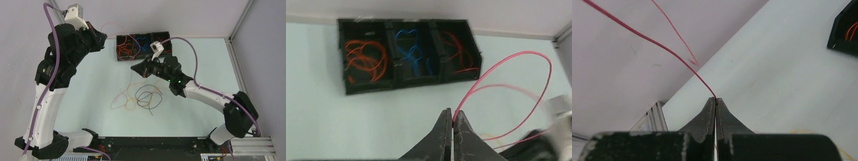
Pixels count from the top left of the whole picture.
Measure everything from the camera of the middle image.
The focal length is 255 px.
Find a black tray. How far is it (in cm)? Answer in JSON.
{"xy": [368, 87], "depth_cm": 60.9}
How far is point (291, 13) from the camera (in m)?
0.654
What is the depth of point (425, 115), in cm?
66.0
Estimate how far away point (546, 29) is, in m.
1.005
